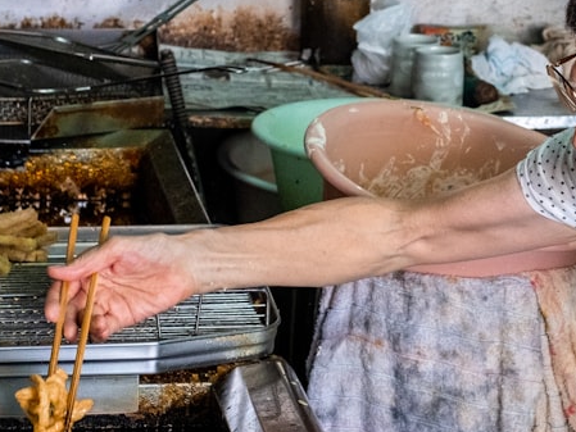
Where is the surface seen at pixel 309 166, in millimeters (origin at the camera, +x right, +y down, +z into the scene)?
(63, -143, 3454)

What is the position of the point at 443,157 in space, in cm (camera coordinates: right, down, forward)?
(46, -17, 354)

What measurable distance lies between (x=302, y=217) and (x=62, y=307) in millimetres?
706

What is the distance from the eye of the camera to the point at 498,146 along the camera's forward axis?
11.4 ft

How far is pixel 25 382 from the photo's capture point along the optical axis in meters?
2.41

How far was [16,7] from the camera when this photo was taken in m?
5.16

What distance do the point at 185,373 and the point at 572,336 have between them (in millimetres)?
1105

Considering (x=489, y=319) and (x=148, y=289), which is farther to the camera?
(x=489, y=319)

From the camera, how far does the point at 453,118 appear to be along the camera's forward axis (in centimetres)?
352

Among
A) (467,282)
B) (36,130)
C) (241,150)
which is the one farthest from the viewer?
(241,150)

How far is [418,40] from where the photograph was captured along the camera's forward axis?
185 inches

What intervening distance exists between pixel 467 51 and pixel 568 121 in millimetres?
868

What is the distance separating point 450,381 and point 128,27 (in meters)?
2.70

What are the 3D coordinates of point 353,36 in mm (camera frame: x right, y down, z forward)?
(280, -767, 5140)

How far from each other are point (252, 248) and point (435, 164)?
3.69 ft

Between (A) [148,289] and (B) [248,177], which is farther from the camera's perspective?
(B) [248,177]

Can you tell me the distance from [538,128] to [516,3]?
1319 millimetres

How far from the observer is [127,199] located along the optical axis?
391 centimetres

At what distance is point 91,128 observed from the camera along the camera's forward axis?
3966 millimetres

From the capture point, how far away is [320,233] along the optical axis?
8.69 feet

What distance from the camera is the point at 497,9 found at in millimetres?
5546

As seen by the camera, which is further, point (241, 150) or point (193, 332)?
point (241, 150)

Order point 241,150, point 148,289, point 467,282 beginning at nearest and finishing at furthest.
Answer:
1. point 148,289
2. point 467,282
3. point 241,150
